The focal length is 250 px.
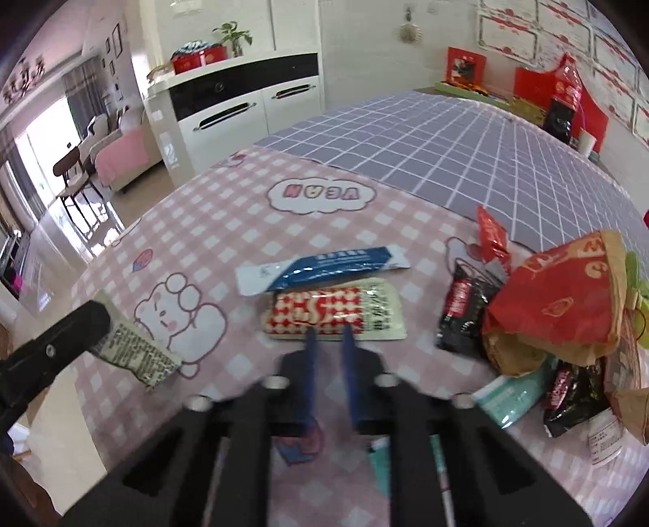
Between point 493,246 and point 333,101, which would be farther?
point 333,101

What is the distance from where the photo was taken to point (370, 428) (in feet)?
0.222

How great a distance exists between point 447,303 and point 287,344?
0.093m

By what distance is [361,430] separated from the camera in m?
0.068

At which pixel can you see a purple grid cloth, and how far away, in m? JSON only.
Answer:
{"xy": [467, 154], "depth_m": 0.276}

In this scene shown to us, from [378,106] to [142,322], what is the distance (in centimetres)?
52.2

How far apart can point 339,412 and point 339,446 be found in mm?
17

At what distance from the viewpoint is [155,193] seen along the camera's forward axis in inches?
69.38

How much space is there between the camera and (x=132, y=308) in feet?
0.479

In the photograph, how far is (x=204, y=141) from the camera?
32.84 inches

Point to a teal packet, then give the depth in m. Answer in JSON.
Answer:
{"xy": [513, 399], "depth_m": 0.089}

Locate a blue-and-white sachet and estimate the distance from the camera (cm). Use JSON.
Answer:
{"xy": [325, 268], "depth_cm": 14.7}

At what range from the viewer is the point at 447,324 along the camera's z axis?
0.404 ft

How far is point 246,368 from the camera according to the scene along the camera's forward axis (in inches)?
4.79

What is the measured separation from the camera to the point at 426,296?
0.474 feet

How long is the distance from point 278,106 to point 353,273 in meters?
1.239

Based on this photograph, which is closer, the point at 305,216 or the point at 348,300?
the point at 348,300

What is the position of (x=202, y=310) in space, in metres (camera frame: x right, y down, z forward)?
(-0.080, 0.025, 0.145)

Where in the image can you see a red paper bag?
(560, 304)

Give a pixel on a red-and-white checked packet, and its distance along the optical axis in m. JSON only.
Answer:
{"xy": [333, 310], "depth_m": 0.131}

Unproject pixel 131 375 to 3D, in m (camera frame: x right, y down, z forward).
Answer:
(-0.126, 0.067, 0.114)

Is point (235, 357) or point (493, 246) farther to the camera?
point (493, 246)

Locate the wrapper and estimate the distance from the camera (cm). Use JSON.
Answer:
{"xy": [136, 351], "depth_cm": 9.5}
